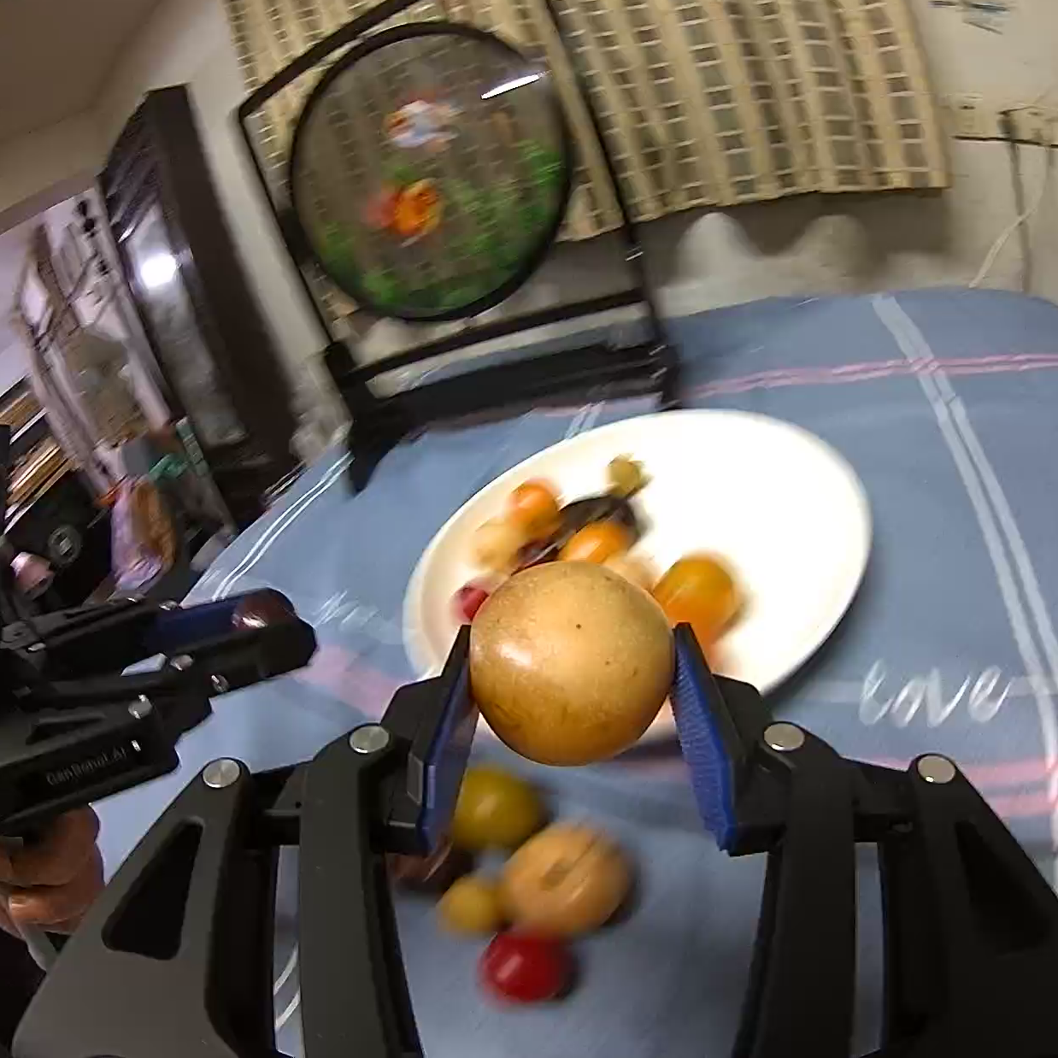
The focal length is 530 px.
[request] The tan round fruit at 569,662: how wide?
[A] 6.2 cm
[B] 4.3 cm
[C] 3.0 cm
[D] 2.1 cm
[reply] [B]
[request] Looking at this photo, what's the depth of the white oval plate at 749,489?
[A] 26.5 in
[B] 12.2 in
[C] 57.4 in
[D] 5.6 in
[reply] [B]
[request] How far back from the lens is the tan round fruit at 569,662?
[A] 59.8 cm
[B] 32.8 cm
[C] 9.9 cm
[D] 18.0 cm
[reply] [C]
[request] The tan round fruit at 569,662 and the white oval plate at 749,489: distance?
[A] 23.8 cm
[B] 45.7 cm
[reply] [A]
